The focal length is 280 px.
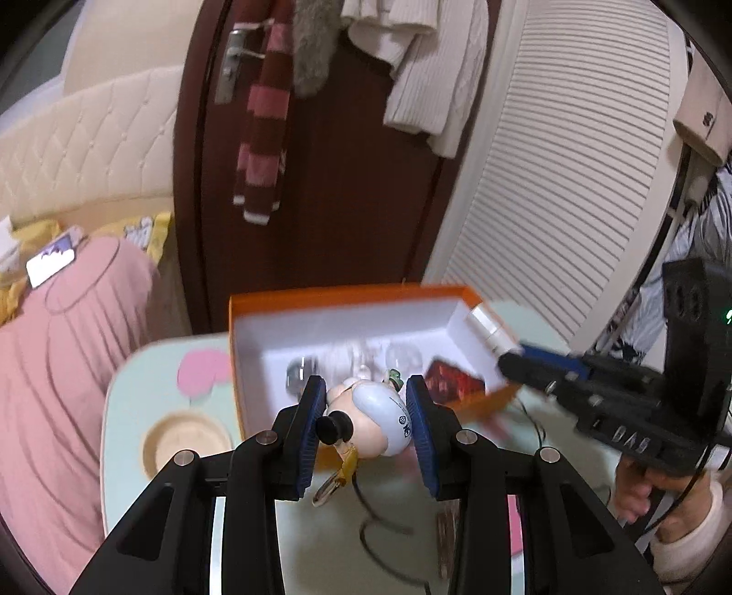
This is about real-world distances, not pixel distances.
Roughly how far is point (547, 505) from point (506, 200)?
0.796m

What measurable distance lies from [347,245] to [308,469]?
0.804 metres

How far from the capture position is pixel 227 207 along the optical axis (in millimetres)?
638

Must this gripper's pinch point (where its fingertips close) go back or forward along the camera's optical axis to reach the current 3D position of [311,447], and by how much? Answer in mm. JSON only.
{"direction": "back", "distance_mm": 46}

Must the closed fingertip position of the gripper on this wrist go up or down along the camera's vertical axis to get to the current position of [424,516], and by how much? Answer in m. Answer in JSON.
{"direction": "down", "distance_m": 0.116}

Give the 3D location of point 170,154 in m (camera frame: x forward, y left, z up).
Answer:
(0.484, 0.472, 0.380)

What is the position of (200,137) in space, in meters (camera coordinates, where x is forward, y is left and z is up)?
(0.497, 0.395, 0.414)

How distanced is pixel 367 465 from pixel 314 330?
5.05 inches

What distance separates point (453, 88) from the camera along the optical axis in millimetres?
506

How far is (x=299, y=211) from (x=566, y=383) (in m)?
0.730

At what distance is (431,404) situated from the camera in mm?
96

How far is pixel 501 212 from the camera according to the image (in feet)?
2.282

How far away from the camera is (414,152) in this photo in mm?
707

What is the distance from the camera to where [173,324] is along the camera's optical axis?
0.640 meters

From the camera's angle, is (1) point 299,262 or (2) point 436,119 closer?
(2) point 436,119

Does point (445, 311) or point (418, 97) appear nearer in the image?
point (445, 311)

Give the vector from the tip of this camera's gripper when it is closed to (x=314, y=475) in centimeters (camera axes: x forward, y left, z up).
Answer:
(4.7, 3.7, -8.4)

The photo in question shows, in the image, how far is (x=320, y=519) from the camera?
15.2cm

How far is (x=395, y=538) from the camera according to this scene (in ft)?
0.486

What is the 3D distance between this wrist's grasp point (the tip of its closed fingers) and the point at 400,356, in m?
0.161

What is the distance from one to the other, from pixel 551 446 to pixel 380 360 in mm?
209

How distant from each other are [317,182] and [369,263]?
12.85 inches

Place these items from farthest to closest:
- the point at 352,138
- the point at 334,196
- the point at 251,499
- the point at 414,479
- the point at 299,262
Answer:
the point at 299,262, the point at 334,196, the point at 352,138, the point at 414,479, the point at 251,499

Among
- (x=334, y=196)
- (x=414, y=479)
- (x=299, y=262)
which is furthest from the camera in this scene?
(x=299, y=262)

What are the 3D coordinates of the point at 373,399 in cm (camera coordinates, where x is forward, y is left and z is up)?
(9.7, -0.3, -3.1)

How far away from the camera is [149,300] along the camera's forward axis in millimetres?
445

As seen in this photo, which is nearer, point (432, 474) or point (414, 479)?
point (432, 474)
